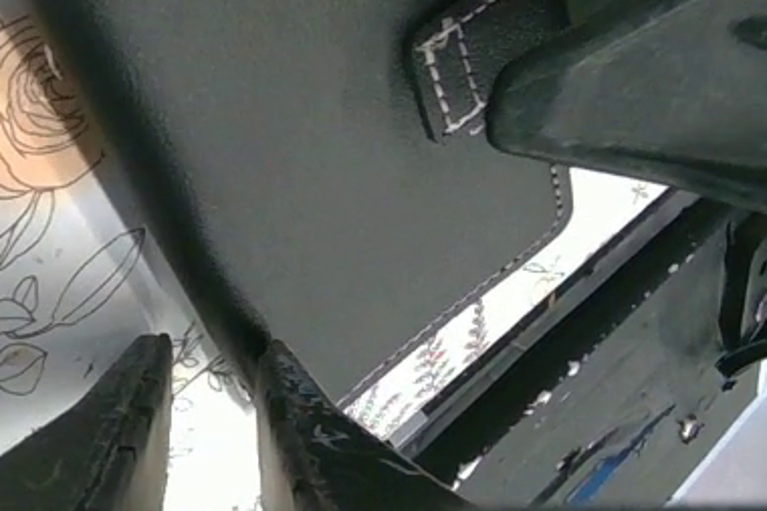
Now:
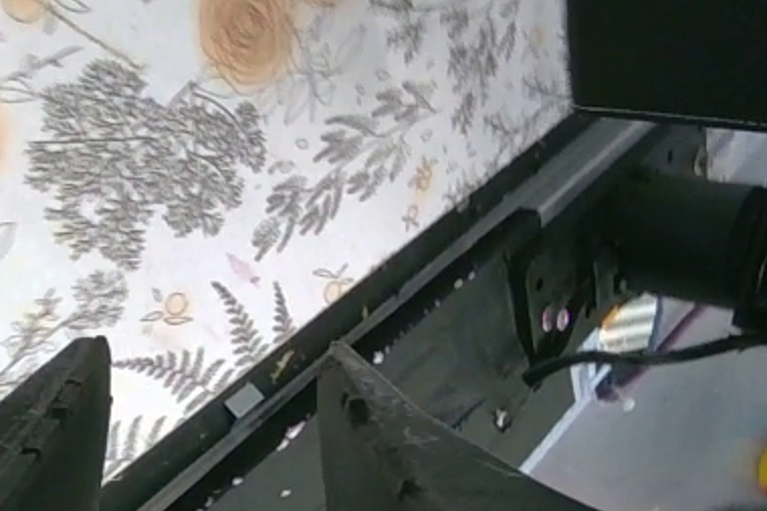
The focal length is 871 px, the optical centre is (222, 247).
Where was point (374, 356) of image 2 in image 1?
[569, 367]
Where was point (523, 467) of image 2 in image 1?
[692, 475]
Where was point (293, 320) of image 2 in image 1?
[489, 331]
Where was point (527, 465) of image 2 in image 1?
[696, 473]
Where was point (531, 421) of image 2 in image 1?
[712, 425]
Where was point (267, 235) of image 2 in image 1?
hidden
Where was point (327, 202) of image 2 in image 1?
hidden
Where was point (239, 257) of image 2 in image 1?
hidden
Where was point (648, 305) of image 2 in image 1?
out of view
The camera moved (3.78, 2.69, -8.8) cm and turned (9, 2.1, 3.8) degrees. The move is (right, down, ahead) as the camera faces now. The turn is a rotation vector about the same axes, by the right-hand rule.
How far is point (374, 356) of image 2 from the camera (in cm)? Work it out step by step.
Match in image 1: (569, 367)
Lens distortion: small
Corrected for the turn = (569, 367) rotated by (-9, -2.1, -3.8) degrees = (555, 485)
Shift in x = 555 − 374 = 181 px
Pixels from centre = 555 − 222 = 333 px
Depth = (focal length × move right − pixels from centre × move ahead) ÷ shift = (871 × 3.78 − 333 × (-8.8)) ÷ 181 = (3292.38 − (-2930.4)) ÷ 181 = 6222.78 ÷ 181 = 34.4 cm
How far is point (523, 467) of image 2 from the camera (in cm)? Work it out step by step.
Match in image 1: (692, 475)
Lens distortion: small
Corrected for the turn = (692, 475) rotated by (-9, -2.1, -3.8) degrees = (694, 590)
Shift in x = 694 − 523 = 171 px
Pixels from centre = 694 − 222 = 472 px
Depth = (focal length × move right − pixels from centre × move ahead) ÷ shift = (871 × 3.78 − 472 × (-8.8)) ÷ 171 = (3292.38 − (-4153.6)) ÷ 171 = 7445.98 ÷ 171 = 43.5 cm
